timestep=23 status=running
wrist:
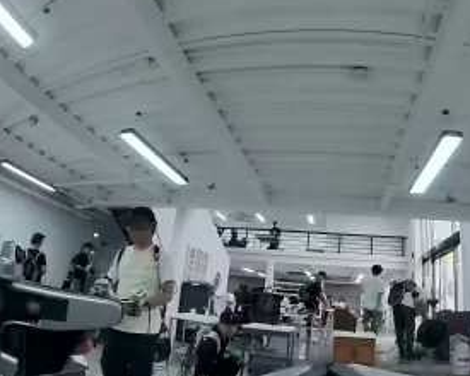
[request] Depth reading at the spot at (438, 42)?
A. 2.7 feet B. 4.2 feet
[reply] B.
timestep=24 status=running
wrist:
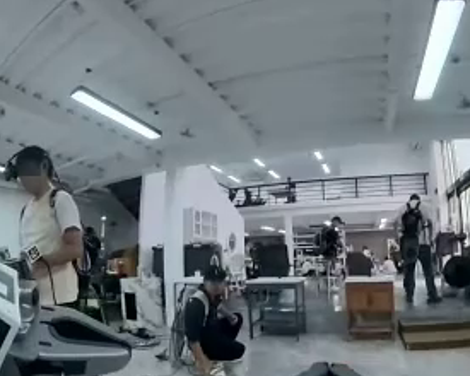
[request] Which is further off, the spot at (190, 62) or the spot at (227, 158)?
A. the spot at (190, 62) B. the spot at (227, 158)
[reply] B.
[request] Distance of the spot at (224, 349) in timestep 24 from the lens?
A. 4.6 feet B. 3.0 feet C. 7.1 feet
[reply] C.
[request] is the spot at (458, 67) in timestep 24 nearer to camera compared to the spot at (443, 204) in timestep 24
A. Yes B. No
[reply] A.
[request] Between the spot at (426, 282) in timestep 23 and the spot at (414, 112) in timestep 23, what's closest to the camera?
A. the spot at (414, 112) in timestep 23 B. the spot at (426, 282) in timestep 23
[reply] A.
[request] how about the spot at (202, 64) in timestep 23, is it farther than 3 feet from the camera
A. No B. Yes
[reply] B.
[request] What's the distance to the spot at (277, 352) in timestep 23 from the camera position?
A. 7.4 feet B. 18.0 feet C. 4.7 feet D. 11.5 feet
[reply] D.
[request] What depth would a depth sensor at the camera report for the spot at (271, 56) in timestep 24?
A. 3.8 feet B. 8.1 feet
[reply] B.
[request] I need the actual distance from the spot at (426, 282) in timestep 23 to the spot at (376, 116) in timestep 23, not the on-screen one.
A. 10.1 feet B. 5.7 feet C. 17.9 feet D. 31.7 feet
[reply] C.
